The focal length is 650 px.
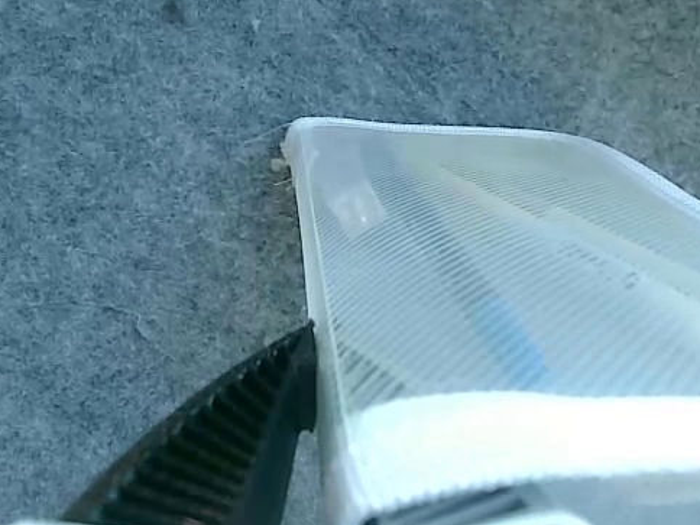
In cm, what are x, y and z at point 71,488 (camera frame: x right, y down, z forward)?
(-10.8, 8.8, 25.5)

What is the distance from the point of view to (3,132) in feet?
0.846

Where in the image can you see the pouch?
(525, 268)

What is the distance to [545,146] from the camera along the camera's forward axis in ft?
0.890

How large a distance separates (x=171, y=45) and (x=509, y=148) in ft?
0.472

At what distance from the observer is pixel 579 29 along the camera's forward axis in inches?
11.12

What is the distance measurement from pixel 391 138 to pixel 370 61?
0.120 feet

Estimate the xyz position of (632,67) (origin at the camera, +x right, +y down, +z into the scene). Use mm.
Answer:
(122, -84, 284)

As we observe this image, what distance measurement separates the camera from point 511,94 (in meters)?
0.278

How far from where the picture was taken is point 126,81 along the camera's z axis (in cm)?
26.3

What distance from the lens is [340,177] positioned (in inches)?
9.19

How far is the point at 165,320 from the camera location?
0.261 meters

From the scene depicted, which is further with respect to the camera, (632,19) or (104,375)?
(632,19)

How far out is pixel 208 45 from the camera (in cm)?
26.7

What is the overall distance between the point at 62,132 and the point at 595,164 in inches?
8.47

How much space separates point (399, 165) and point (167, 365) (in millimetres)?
121
